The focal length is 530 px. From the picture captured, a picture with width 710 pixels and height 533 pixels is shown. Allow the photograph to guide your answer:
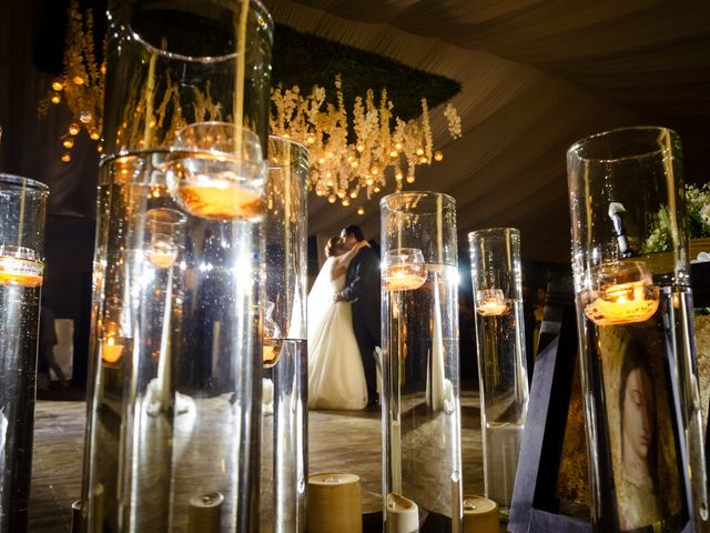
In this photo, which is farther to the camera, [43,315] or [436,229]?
[43,315]

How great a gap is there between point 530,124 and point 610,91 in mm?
814

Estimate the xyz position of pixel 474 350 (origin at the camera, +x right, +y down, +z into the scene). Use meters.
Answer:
(1.95, 1.37, 8.70)

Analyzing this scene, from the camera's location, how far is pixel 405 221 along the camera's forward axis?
2.69 feet

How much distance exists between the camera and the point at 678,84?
514 centimetres

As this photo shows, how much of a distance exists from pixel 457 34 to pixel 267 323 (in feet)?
12.0

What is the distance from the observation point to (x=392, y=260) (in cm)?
81

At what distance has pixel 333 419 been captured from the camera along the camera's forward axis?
328cm

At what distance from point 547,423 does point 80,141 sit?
526 centimetres

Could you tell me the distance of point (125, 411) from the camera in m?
0.38

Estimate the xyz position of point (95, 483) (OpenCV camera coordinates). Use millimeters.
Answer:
(-189, 158, 388)

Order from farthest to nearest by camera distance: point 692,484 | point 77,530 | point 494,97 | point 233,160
point 494,97, point 77,530, point 692,484, point 233,160

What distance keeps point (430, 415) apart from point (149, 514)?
18.4 inches

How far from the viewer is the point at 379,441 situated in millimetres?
2434

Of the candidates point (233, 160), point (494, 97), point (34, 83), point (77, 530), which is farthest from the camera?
point (494, 97)

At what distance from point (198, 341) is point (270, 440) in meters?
0.29

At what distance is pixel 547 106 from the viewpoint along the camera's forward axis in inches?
215

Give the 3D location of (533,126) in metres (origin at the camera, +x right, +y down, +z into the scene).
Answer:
(1.93, -1.52, 5.77)

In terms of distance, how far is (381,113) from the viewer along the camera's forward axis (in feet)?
16.3

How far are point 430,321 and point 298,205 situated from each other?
0.26 metres

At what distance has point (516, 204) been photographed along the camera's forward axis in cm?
741

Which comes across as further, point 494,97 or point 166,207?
point 494,97

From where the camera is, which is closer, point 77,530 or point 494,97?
point 77,530
